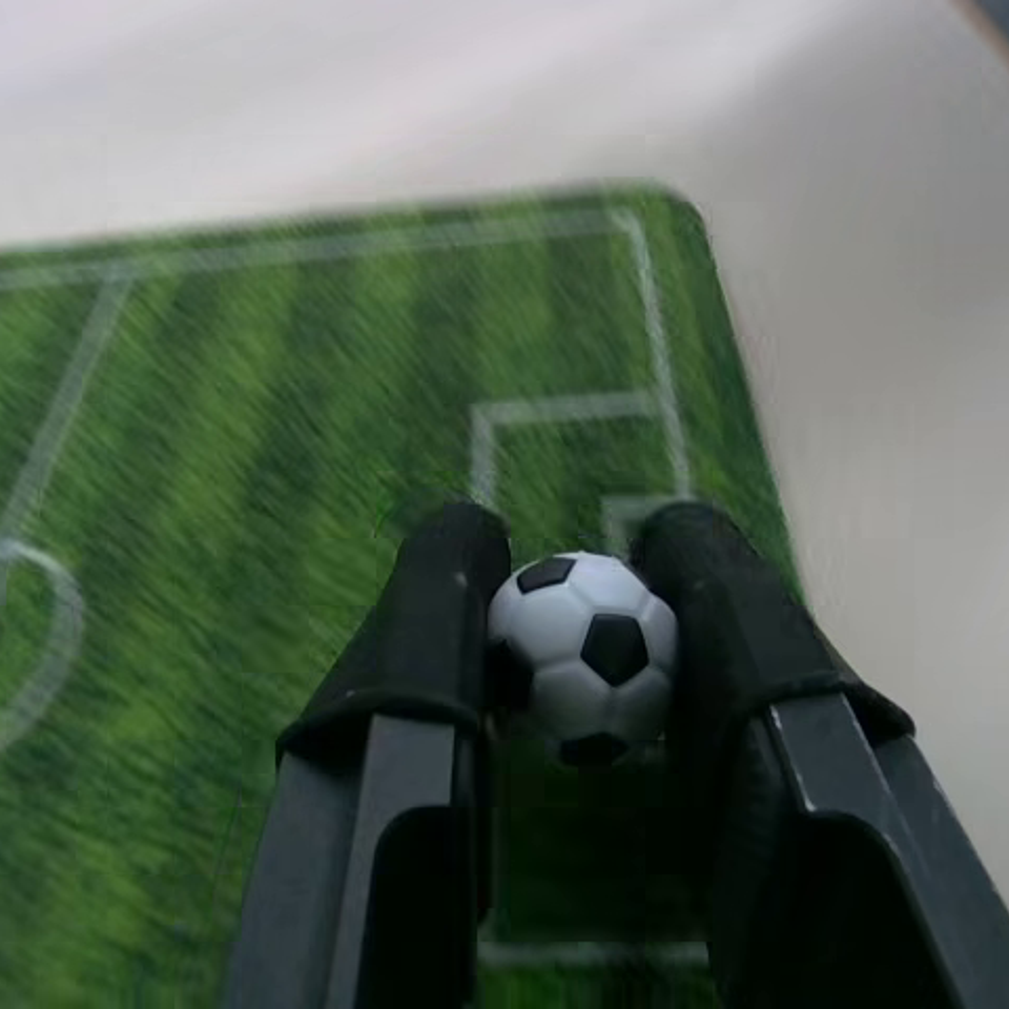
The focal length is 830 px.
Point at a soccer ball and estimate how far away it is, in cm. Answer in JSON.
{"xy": [583, 635], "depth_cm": 7.8}
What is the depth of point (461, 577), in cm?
7.9
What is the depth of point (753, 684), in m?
0.065
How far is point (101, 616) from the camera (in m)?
0.119
